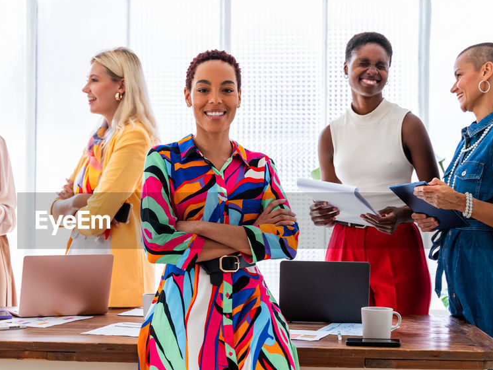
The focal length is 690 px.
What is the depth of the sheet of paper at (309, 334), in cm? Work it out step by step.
Edge pixels: (289, 332), (329, 334)
Real size ≈ 11.5 cm
Size in the image = sqrt((329 - 289)^2 + (334 - 332)^2) = 40 px
Distance = focal length * real size / size in the image = 690 * 11.5 / 40 = 198.4 cm
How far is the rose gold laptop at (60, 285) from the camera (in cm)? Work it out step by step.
Edge pixels: (21, 286), (110, 284)
Real size ≈ 29.9 cm
Size in the image = sqrt((110 - 21)^2 + (286 - 284)^2) = 89 px
Distance = focal length * real size / size in the image = 690 * 29.9 / 89 = 231.8 cm
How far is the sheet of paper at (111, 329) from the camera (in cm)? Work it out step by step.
Edge pixels: (82, 332), (138, 336)
Real size ≈ 16.9 cm
Size in the image = sqrt((138 - 82)^2 + (336 - 332)^2) = 56 px
Distance = focal length * real size / size in the image = 690 * 16.9 / 56 = 208.2 cm
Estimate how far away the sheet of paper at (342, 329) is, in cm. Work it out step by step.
Edge pixels: (317, 330), (362, 333)
Real size ≈ 13.6 cm
Size in the image = sqrt((362 - 317)^2 + (333 - 330)^2) = 45 px
Distance = focal length * real size / size in the image = 690 * 13.6 / 45 = 208.5 cm
